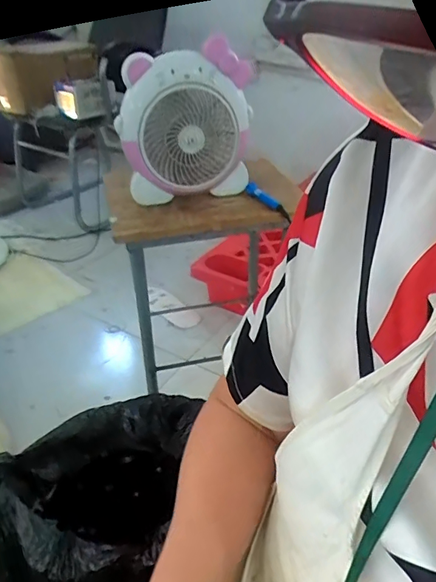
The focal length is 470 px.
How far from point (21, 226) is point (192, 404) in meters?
1.460

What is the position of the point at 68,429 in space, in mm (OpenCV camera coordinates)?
(-254, 236, 793)

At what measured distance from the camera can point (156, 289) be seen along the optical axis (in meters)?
1.519

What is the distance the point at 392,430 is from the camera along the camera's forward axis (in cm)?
22.7

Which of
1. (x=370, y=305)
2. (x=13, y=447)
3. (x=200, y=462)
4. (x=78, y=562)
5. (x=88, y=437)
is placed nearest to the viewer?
(x=370, y=305)

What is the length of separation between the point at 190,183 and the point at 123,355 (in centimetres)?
69.1

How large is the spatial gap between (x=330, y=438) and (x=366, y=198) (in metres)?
0.132

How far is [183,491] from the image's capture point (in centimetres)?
37.1

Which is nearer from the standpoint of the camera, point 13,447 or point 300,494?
point 300,494

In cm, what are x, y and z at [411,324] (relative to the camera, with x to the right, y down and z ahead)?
(9.6, 1.6, 23.1)

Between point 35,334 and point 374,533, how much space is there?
4.187 ft

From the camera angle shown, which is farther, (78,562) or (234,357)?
(78,562)

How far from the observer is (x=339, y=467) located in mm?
243

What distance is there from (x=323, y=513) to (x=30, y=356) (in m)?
1.266

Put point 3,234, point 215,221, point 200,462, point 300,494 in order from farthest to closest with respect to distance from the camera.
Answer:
point 3,234, point 215,221, point 200,462, point 300,494

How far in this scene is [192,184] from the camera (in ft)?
3.141

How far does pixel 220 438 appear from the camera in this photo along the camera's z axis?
0.402 metres

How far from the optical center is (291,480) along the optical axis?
0.927ft

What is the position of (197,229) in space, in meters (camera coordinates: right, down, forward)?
(-0.039, -0.119, 0.903)

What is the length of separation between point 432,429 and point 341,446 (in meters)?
0.051

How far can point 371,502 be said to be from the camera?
0.761 ft

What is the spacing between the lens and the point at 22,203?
2313 millimetres

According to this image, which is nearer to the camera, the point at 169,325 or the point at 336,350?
the point at 336,350
